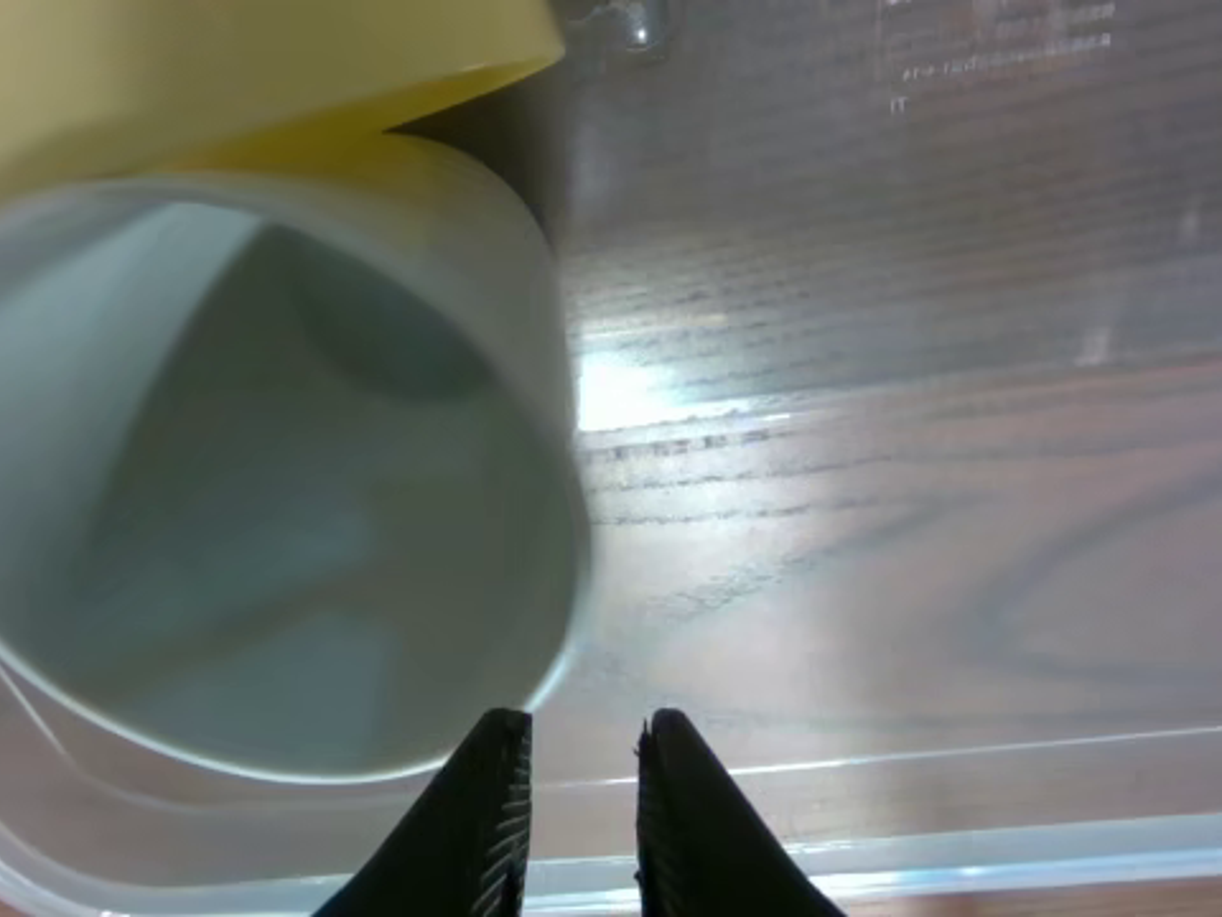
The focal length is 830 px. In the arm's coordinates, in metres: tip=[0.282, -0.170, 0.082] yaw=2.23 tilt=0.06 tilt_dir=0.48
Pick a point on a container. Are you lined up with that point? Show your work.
Container: pixel (976, 319)
Going straight down, the gripper lands at: (573, 410)
Offset right in the picture ≈ 0.079 m
Offset up in the picture ≈ 0.021 m
Picture right, in the arm's axes = (cos(yaw), sin(yaw)) = (cos(2.23), sin(2.23)) = (-0.612, 0.790)
Picture up, in the arm's axes = (-sin(yaw), cos(yaw)) = (-0.790, -0.612)
Move = offset right × picture right + offset up × picture up = 0.079 × (-0.612, 0.790) + 0.021 × (-0.790, -0.612) = (-0.065, 0.050) m
Goal = tip + move = (0.282, -0.170) + (-0.065, 0.050) = (0.217, -0.120) m
Length of the move = √((-0.065)² + 0.050²) = 0.082 m
Lined up (within 0.02 m)? 0.082 ≥ 0.02, so no
